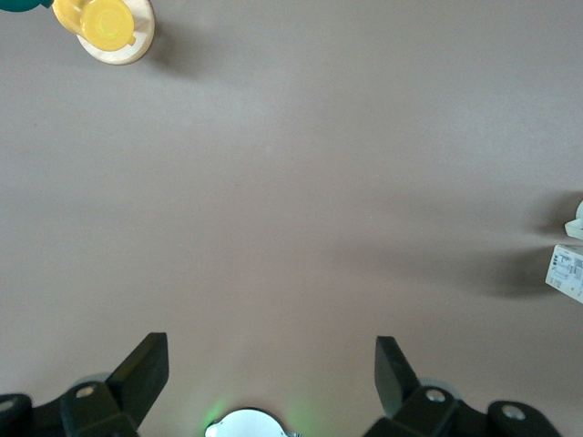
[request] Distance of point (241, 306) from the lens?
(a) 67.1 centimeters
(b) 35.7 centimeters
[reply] a
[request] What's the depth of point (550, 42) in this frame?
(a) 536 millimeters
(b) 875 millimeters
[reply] a
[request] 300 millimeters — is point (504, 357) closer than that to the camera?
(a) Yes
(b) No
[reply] b
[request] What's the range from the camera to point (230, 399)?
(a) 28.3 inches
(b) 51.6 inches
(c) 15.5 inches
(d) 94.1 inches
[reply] a
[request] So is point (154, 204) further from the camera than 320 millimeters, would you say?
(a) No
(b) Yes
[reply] b
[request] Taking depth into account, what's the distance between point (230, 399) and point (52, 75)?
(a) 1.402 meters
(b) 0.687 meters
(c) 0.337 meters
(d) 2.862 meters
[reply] b
